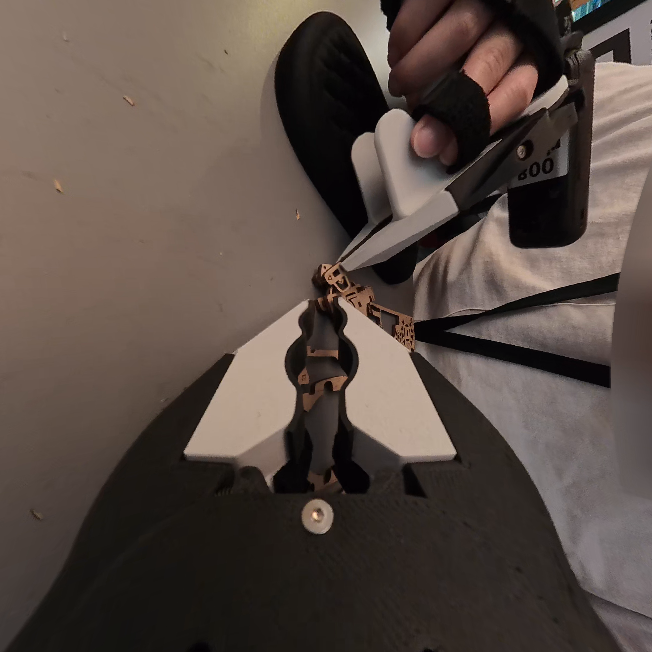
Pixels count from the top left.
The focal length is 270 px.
- the spot at pixel (125, 125) z distance from camera: 0.09 m.
- the spot at pixel (462, 459) camera range: 0.06 m.
- camera range to the spot at pixel (396, 480): 0.06 m.
- depth of the spot at pixel (338, 312): 0.12 m.
